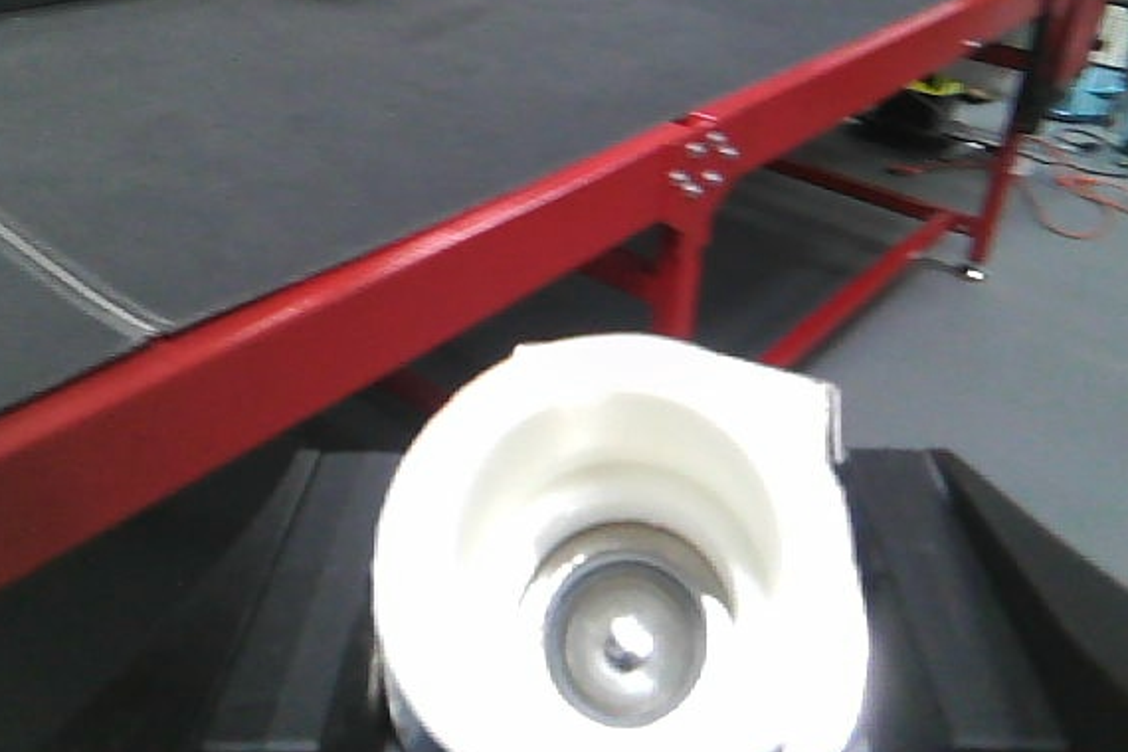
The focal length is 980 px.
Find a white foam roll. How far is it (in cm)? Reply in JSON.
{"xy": [588, 434], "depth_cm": 11.7}
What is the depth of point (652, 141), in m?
1.06
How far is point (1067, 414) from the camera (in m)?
1.89
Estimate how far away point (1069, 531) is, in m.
1.60
